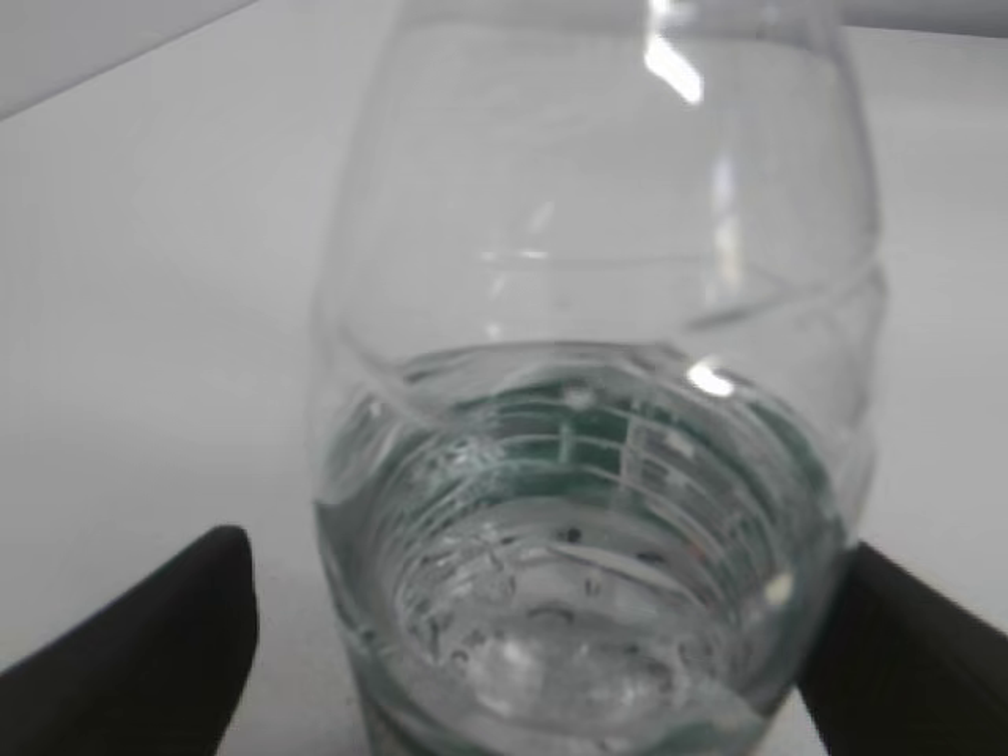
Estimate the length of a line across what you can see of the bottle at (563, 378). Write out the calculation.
True size ≈ 17.6 cm
Edge pixels: (315, 378), (871, 378)
Apparent size = 871 - 315 = 556 px
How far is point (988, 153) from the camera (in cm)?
37.4
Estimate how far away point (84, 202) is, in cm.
33.3
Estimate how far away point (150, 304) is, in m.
0.274
